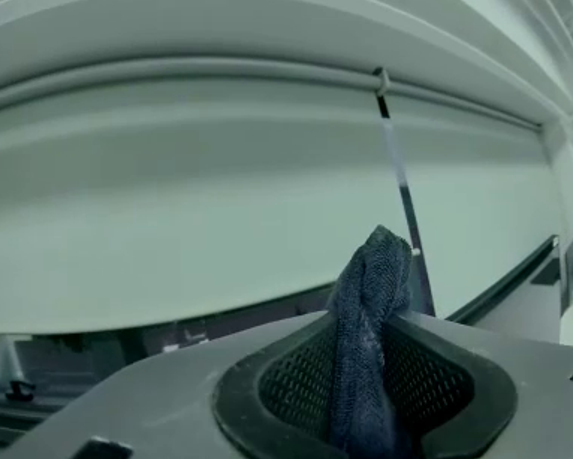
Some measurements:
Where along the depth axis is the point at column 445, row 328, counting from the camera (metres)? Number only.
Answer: 0.074
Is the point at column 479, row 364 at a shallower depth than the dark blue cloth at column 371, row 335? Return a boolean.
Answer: True
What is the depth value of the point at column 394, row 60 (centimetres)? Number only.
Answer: 55.4
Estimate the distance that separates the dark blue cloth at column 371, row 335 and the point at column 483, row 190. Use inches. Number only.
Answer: 40.6
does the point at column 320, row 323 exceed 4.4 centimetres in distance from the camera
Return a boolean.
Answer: True
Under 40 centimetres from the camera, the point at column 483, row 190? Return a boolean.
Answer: False
